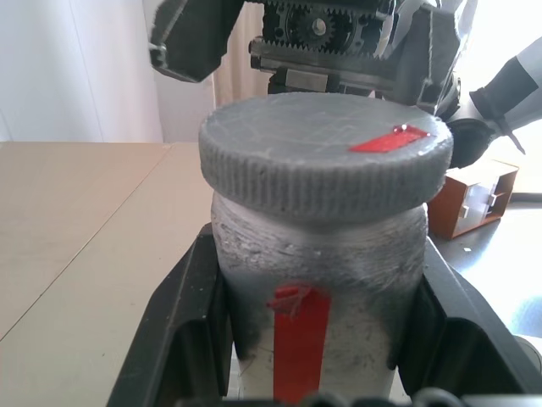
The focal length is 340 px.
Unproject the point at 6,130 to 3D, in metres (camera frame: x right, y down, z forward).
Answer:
(-0.580, -0.164, 0.723)

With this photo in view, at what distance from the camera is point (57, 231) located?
1.287 ft

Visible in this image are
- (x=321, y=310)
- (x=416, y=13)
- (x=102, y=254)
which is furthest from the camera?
(x=102, y=254)

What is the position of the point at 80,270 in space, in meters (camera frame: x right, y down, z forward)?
(-0.192, 0.066, 0.333)

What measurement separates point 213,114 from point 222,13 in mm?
68

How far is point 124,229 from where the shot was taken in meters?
0.398

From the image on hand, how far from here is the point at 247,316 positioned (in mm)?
66

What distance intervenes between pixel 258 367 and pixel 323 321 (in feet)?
0.069

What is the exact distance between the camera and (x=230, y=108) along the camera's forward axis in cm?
7.1

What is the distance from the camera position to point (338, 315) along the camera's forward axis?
6.0cm

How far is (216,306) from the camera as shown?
63 millimetres

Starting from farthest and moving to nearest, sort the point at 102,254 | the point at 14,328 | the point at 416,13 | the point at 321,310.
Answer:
the point at 102,254
the point at 14,328
the point at 416,13
the point at 321,310

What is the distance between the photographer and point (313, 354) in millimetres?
65

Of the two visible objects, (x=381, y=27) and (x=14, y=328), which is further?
(x=14, y=328)

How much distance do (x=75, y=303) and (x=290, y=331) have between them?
0.979ft

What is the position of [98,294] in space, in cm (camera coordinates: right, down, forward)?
(-15.8, 8.3, 30.4)

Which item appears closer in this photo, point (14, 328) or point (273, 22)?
point (273, 22)

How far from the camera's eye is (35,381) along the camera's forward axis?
0.229m

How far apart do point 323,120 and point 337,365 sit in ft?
0.161

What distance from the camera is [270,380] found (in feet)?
0.233

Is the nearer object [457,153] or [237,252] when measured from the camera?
[237,252]
